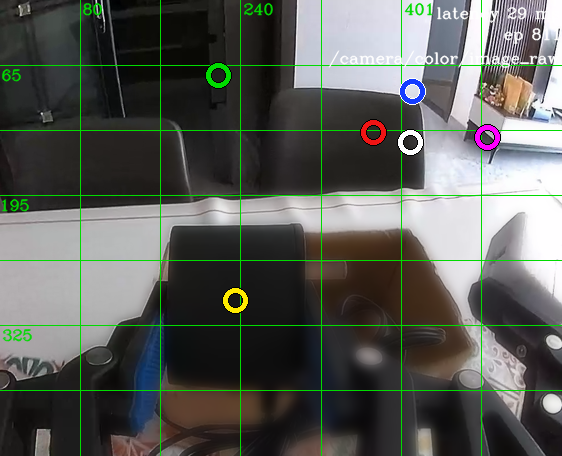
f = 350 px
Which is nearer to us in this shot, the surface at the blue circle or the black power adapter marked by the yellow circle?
the black power adapter marked by the yellow circle

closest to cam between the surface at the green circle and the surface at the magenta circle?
the surface at the green circle

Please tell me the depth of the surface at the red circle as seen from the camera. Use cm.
77.1 cm

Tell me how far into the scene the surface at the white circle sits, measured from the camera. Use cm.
78.3 cm

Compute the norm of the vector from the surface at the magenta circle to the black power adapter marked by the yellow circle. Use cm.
292.6 cm

